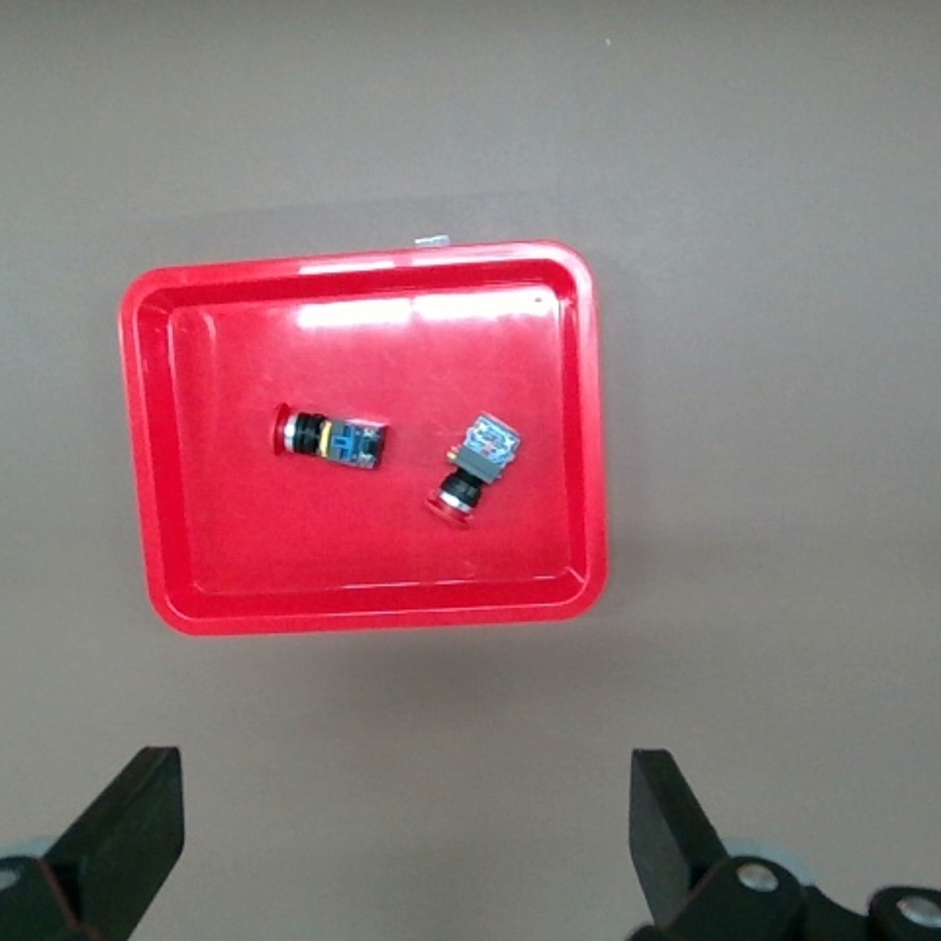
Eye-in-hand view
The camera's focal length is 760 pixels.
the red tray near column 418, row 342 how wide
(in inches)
12.9 in
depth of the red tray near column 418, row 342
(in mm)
546 mm
